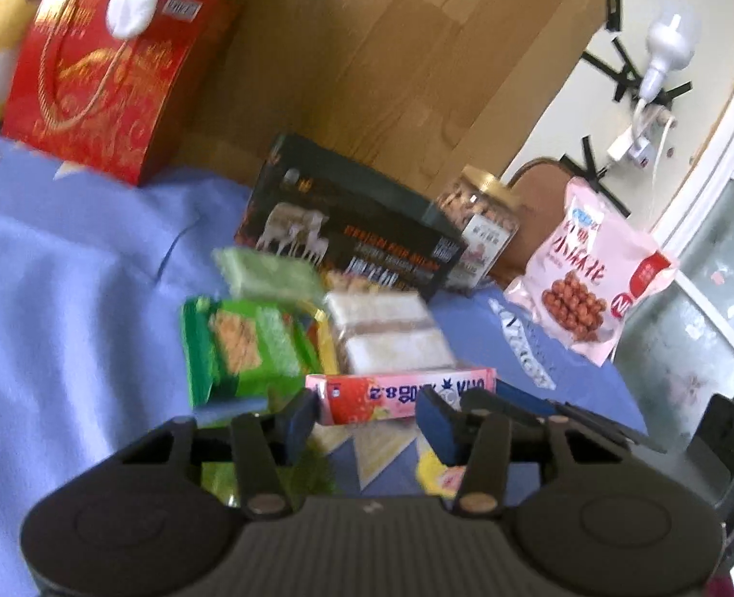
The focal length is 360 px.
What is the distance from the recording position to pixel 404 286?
1.161 ft

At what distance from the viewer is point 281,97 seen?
38.0 centimetres

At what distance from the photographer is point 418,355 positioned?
8.86 inches

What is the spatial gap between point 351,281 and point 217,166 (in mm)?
254

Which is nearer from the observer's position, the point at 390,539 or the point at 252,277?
the point at 390,539

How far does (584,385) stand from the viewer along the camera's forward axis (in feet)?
1.370

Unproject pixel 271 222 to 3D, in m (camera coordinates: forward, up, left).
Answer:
(0.293, 0.065, 0.081)

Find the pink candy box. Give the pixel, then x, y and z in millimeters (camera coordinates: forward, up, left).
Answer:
(402,396), at (166, -46, -17)

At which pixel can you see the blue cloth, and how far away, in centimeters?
(75, 279), 16.5 centimeters

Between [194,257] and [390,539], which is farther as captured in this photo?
[194,257]

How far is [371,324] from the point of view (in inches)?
8.96

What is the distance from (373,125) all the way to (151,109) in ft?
0.887

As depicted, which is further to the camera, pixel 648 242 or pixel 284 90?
pixel 648 242

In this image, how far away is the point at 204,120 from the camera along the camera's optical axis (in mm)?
370

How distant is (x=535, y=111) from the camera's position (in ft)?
1.395

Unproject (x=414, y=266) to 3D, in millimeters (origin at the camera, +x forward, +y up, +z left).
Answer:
(340, 31, -46)

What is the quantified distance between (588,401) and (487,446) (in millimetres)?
415

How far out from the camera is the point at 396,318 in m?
0.240

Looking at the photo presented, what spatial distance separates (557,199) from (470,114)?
20.0cm
